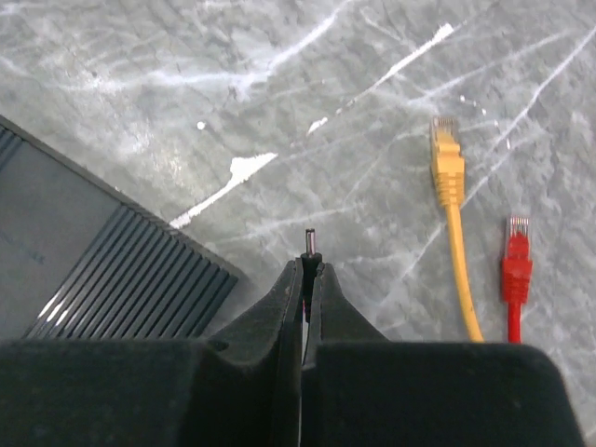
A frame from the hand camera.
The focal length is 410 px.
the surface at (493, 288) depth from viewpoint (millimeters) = 196
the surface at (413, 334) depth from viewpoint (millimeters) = 191
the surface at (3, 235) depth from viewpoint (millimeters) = 169
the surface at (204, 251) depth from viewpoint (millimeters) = 178
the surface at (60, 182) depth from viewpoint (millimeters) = 172
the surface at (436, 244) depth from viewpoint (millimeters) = 193
